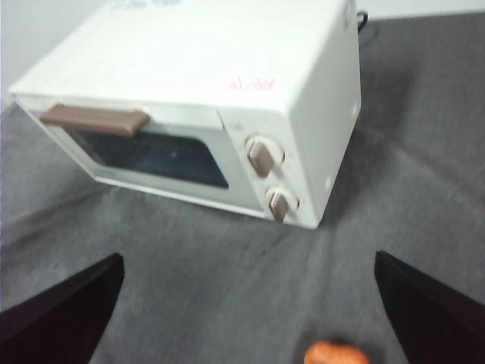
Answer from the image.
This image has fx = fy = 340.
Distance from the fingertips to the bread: 218mm.
